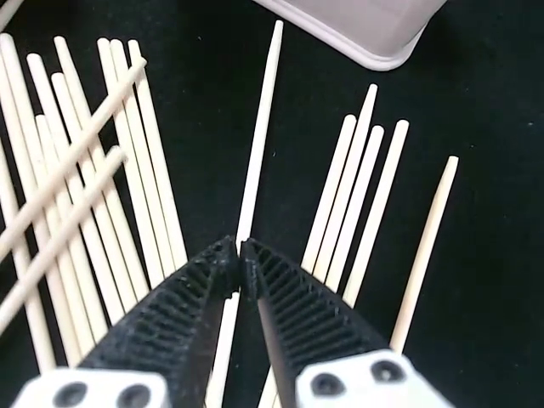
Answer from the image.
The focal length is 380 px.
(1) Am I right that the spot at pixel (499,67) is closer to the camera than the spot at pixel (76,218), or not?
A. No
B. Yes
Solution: A
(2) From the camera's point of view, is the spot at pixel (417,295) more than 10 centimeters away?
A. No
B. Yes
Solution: B
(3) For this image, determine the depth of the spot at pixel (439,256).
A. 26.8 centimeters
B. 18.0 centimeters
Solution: B
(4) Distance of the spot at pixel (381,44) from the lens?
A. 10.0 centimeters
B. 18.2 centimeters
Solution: B
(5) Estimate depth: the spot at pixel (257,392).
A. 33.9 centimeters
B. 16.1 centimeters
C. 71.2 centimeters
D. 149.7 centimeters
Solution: B
